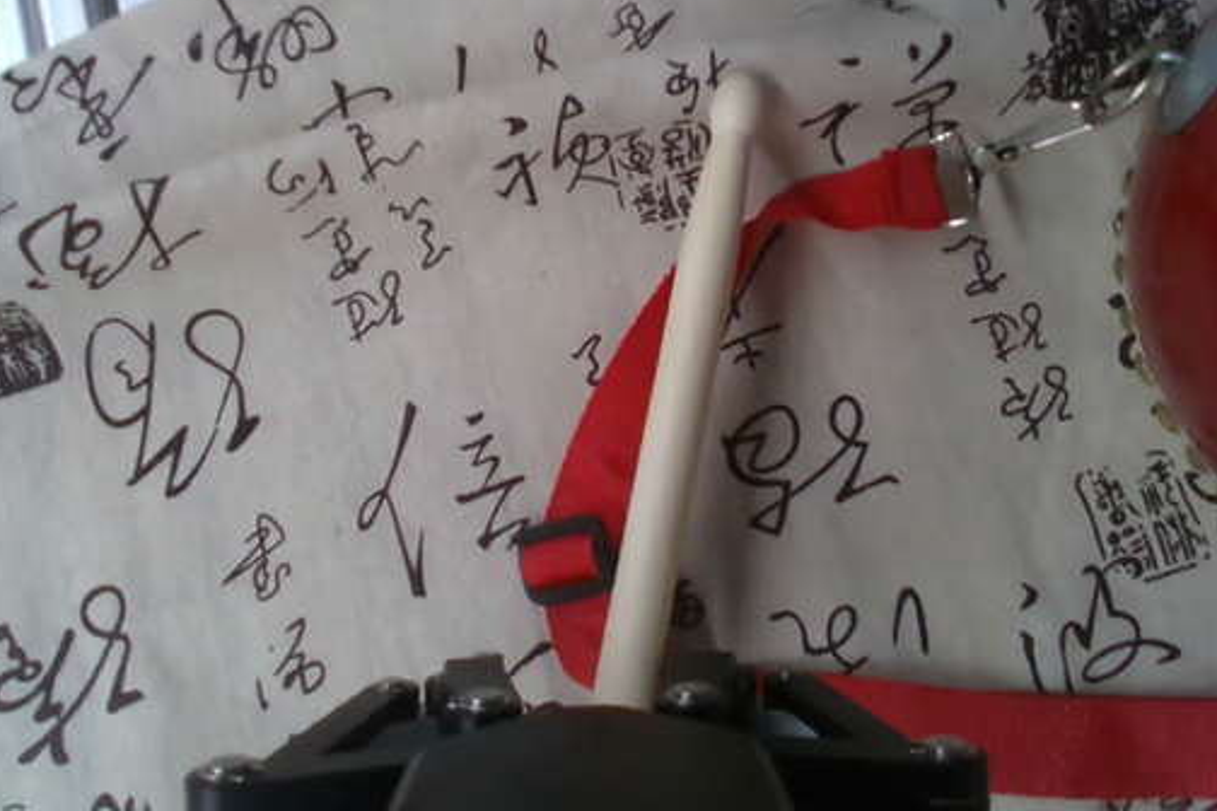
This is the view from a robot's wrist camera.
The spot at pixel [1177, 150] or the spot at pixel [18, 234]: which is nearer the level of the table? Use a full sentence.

Of the spot at pixel [1177, 150] and the spot at pixel [18, 234], the spot at pixel [18, 234] is lower.

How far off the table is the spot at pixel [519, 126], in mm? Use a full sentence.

Relative to the table, the height of the spot at pixel [519, 126] is 26 millimeters.

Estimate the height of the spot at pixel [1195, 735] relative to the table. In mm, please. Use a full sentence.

Measured up from the table, the spot at pixel [1195, 735] is at 0 millimeters.

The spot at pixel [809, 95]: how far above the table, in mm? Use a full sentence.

Measured up from the table, the spot at pixel [809, 95] is at 19 millimeters.

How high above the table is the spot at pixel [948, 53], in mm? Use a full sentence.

Measured up from the table, the spot at pixel [948, 53] is at 23 millimeters.

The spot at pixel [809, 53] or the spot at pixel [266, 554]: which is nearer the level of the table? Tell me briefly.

The one that's lower is the spot at pixel [266, 554].

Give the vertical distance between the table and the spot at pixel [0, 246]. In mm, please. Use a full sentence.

Measured up from the table, the spot at pixel [0, 246] is at 34 millimeters.

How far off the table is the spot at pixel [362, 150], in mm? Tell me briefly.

The spot at pixel [362, 150] is 30 millimeters above the table.

